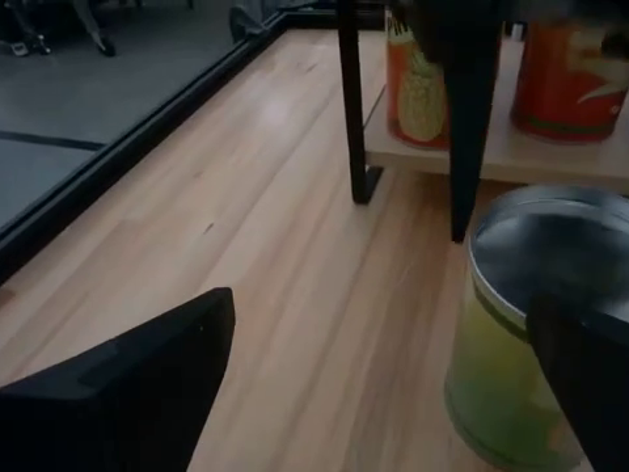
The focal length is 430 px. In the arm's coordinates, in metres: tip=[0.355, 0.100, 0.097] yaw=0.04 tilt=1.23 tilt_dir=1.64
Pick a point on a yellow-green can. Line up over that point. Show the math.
Yellow-green can: pixel (502, 378)
Where the gripper would land: below the picture
Gap right in the picture: about 0.036 m
Gap up in the picture: about 0.007 m
Picture right, in the arm's axes = (cos(yaw), sin(yaw)) = (cos(0.04), sin(0.04)) = (0.999, 0.040)
Picture up, in the arm's axes = (-sin(yaw), cos(yaw)) = (-0.040, 0.999)
Move = gap right * picture right + gap up * picture up = 0.036 * (0.999, 0.040) + 0.007 * (-0.040, 0.999) = (0.036, 0.008) m
Target = tip + move = (0.355, 0.100) + (0.036, 0.008) = (0.391, 0.108) m
Length of the move = sqrt(0.036^2 + 0.008^2) = 0.037 m
Lined up to begin with (within 0.02 m)? 0.037 >= 0.02, so no
